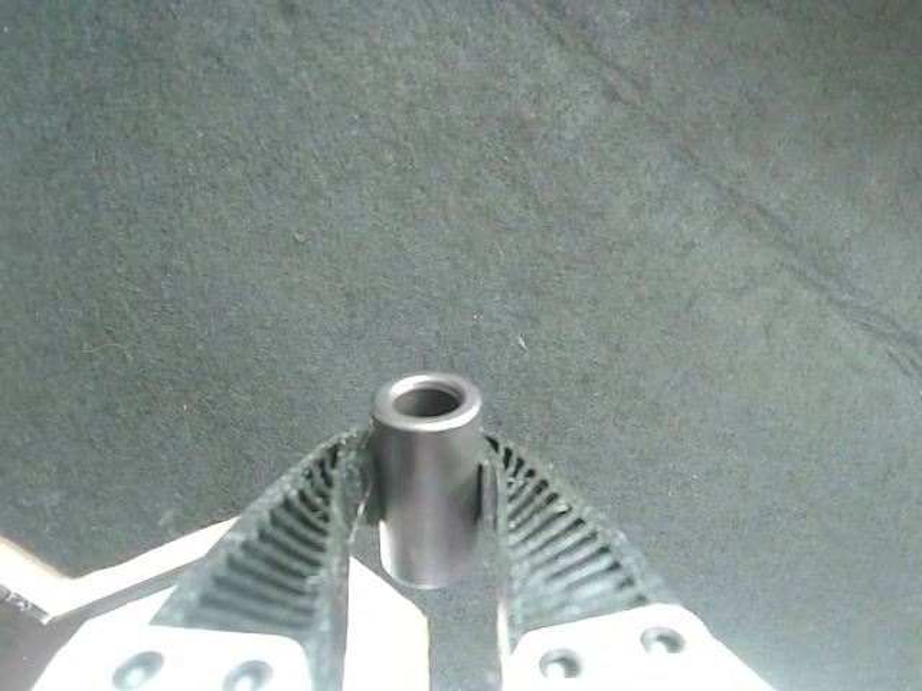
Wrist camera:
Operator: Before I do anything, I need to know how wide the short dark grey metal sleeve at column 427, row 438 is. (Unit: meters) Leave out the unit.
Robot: 0.019
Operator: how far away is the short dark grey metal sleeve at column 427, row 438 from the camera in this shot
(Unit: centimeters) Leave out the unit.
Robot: 11.2
